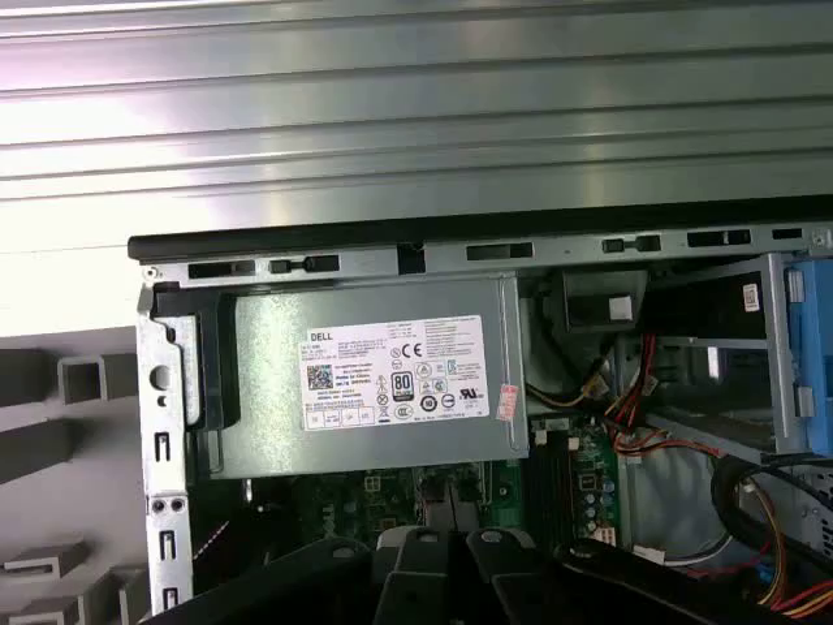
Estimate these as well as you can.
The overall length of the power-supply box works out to 119 millimeters.
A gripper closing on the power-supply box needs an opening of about 76 millimeters.
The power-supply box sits 215 millimeters from the camera.
